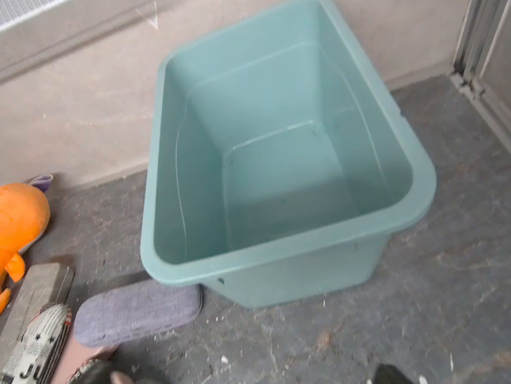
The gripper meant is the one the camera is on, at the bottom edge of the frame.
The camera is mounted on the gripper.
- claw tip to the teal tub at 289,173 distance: 37.8 cm.
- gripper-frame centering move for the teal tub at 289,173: Right: 6.3 cm, down: 6.6 cm.
